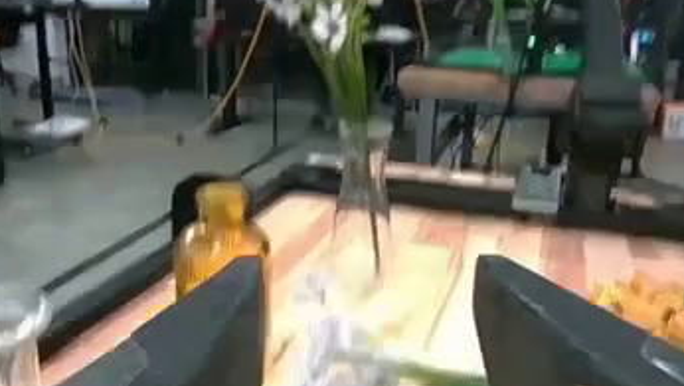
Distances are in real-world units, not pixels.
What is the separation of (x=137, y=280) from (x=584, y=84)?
0.505 meters

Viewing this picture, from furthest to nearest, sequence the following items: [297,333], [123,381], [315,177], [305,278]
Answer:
[315,177] → [305,278] → [297,333] → [123,381]

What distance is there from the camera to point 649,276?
0.621 metres

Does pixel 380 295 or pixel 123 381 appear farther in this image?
pixel 380 295

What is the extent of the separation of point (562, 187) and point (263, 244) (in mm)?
509

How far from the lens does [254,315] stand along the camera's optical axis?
9.1cm

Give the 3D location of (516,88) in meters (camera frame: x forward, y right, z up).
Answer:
(2.080, 0.559, 0.338)

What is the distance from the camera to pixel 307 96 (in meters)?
4.544

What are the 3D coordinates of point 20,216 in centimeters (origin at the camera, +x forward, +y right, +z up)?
(310.7, -160.6, -11.8)

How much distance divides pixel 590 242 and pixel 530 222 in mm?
71

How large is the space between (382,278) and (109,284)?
24.0cm

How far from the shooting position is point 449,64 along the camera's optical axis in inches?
90.61

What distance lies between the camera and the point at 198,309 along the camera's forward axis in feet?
0.274

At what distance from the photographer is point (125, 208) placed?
3.267m

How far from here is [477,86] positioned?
207.6 cm

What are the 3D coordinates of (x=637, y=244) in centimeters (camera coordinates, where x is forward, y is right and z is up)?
(70.0, 31.5, -5.5)

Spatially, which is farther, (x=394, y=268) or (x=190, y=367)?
(x=394, y=268)

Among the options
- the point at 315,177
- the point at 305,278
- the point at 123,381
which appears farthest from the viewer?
the point at 315,177

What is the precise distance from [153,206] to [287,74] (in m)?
1.626

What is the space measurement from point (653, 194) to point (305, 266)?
0.446 m

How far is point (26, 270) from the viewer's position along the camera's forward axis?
2554mm

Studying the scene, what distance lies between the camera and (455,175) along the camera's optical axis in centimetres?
92.7
